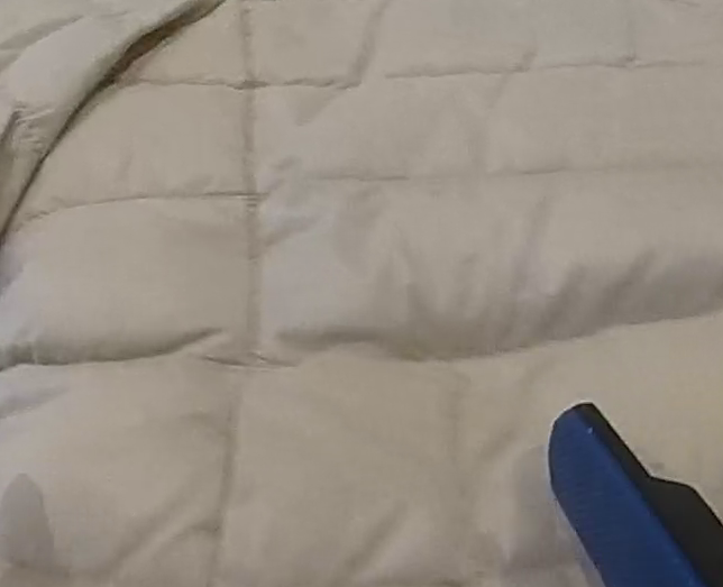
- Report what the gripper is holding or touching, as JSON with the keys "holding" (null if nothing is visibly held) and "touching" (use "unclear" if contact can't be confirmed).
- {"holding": null, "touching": "unclear"}
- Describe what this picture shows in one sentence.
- A wrinkled, beige quilted fabric item with stitched seams fills the view, with a blue and black gripper finger reaching in from the lower right.
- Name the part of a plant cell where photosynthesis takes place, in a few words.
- The chloroplast
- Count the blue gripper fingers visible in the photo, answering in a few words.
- One blue finger
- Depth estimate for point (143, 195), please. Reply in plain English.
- It's 15.8 centimeters away.
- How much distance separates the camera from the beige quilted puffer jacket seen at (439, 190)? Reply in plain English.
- Approximately 15.8 centimeters.
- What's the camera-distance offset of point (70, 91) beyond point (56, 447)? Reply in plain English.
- Estimated 4.6 centimeters.
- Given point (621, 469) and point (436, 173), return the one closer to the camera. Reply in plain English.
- Point (621, 469) sits closer.
